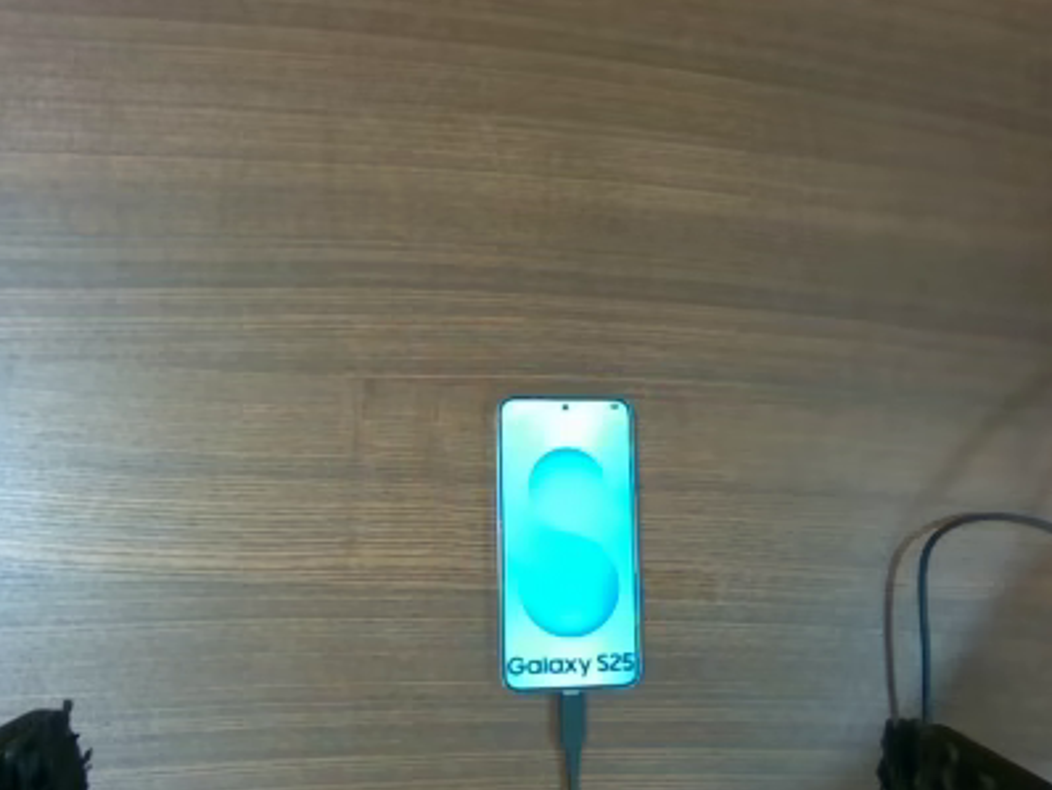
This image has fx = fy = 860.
The length of the phone is about 144mm.
A gripper closing on the phone needs an opening of about 69mm.
Measured from the camera, the phone is 436mm away.
